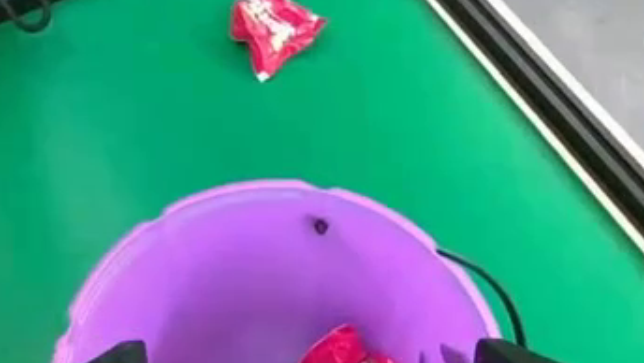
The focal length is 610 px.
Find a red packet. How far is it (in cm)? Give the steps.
Position in the image: (276, 25)
Opposite edges: (232, 13), (296, 51)
Apparent span = √((296 - 232)² + (51 - 13)²) = 74 px
Physical span ≈ 5.7 cm
Distance = focal length · physical span / apparent span = 610 · 5.7 / 74 = 47.0 cm
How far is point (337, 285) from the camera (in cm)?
32.0
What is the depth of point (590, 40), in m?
1.531
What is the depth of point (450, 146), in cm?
43.1
